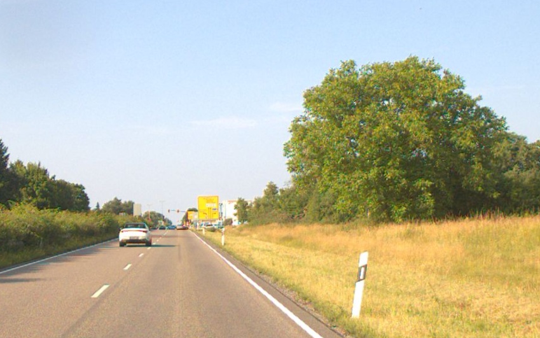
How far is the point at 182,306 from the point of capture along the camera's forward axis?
18.4 metres

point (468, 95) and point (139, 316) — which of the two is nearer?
point (139, 316)

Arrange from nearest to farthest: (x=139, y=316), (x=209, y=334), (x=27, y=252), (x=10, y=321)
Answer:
(x=209, y=334) < (x=10, y=321) < (x=139, y=316) < (x=27, y=252)

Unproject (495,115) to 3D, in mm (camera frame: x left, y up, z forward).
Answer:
(-13591, 3056, 63381)

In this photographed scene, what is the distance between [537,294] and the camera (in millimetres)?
19403

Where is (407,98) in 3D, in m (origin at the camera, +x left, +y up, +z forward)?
(-7.75, 3.76, 58.91)

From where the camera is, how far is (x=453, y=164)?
61.4 m

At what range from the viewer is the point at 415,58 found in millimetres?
61027

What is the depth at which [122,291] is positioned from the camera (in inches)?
859

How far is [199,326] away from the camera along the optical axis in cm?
1494

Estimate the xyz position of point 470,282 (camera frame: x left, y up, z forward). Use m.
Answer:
(-4.47, -2.43, 23.25)

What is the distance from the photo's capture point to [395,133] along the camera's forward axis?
5672 cm

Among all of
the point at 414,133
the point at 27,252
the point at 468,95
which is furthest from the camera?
the point at 468,95

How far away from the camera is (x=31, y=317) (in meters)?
16.0

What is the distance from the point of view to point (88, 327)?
14.5 m

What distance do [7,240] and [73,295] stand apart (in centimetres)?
1762

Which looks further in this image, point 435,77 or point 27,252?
point 435,77

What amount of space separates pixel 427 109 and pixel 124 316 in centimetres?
4704

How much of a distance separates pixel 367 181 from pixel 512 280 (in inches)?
1477

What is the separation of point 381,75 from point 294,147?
6.78 meters

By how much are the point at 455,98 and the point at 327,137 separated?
759 centimetres

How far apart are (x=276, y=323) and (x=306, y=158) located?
4979 centimetres

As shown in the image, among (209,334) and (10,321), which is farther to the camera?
(10,321)
